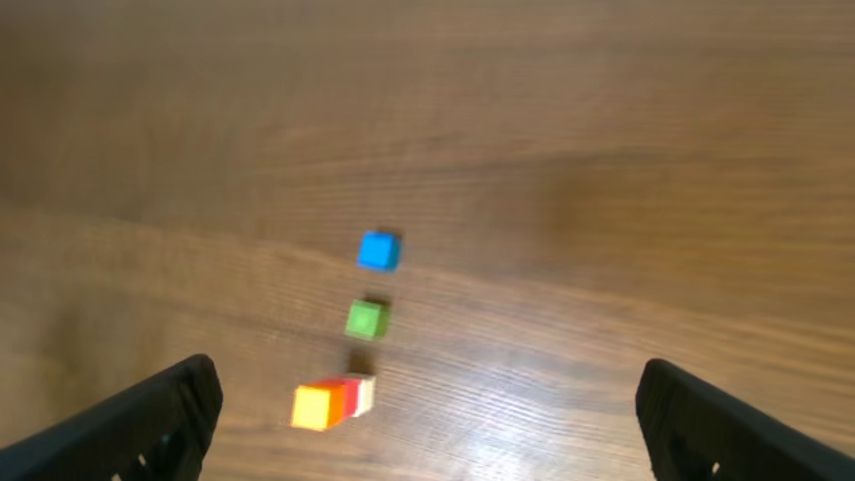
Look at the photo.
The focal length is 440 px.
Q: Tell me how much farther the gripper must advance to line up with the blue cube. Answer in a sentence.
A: In the gripper's forward direction, the gap from the tips to the blue cube measures 25.2cm.
